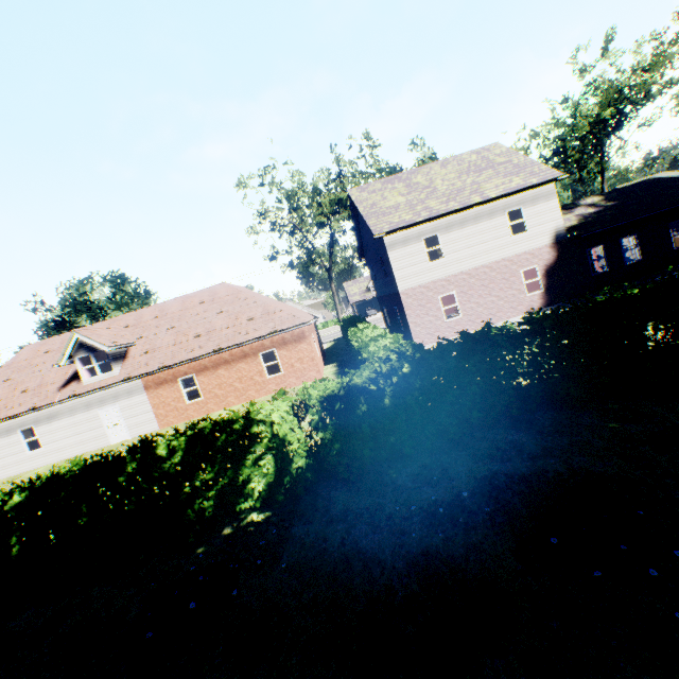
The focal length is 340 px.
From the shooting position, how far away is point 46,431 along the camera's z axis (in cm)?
2016

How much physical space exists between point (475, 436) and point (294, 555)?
463 cm

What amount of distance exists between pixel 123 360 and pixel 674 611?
79.7ft

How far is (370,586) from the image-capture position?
185 inches

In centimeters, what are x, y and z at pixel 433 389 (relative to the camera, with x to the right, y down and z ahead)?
(208, 112, 753)

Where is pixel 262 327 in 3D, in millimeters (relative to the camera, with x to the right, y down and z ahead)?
(-4563, -724, 20141)

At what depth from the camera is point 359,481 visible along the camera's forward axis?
7.49 meters

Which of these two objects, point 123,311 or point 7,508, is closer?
point 7,508

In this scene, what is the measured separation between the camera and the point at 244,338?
779 inches

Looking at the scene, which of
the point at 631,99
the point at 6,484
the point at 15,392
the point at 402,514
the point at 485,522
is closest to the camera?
the point at 485,522

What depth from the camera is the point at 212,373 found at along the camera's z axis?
20.0 meters

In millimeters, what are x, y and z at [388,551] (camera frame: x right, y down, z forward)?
(758, 3251, 5215)

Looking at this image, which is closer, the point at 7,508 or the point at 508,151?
the point at 7,508

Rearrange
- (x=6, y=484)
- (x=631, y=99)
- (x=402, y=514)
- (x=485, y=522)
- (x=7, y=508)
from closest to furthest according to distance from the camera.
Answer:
1. (x=485, y=522)
2. (x=402, y=514)
3. (x=7, y=508)
4. (x=6, y=484)
5. (x=631, y=99)

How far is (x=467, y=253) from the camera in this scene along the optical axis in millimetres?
19672

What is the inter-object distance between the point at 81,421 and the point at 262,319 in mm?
12271

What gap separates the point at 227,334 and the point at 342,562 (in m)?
17.0

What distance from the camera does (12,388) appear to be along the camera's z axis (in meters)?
21.5

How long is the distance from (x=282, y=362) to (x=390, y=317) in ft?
31.7

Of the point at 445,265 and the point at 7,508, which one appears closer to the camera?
the point at 7,508

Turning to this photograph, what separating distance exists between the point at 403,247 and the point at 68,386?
21.6 metres

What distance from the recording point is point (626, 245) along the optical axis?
24422 mm

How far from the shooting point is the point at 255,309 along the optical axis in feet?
70.6
